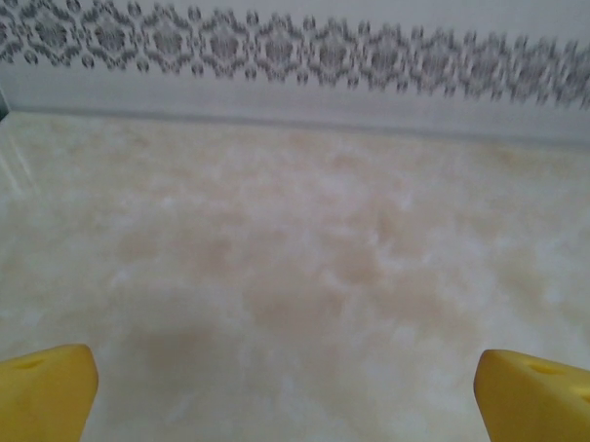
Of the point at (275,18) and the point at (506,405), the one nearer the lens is the point at (506,405).
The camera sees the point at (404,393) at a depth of 0.23 meters.
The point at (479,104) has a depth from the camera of 0.48 meters.
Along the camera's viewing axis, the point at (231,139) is 0.42 meters out.
